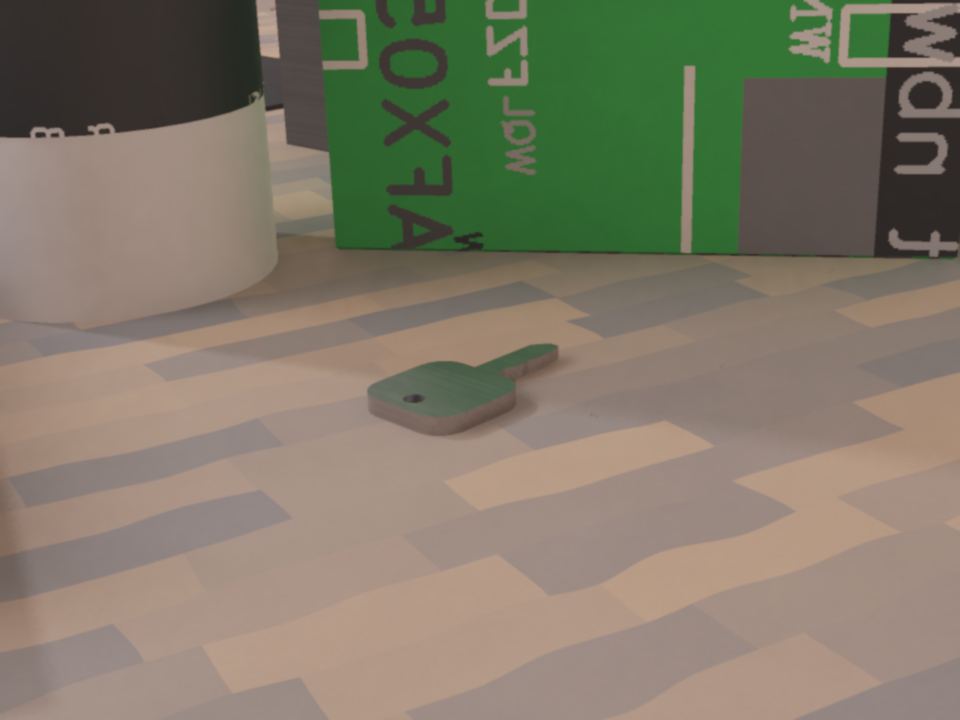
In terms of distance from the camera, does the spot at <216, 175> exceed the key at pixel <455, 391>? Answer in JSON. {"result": true}
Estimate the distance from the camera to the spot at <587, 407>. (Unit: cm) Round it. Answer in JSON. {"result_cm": 26}
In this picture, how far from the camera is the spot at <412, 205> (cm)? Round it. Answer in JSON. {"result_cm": 35}
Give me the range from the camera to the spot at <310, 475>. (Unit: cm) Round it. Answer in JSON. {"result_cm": 23}
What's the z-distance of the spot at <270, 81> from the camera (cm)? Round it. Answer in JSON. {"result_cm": 56}
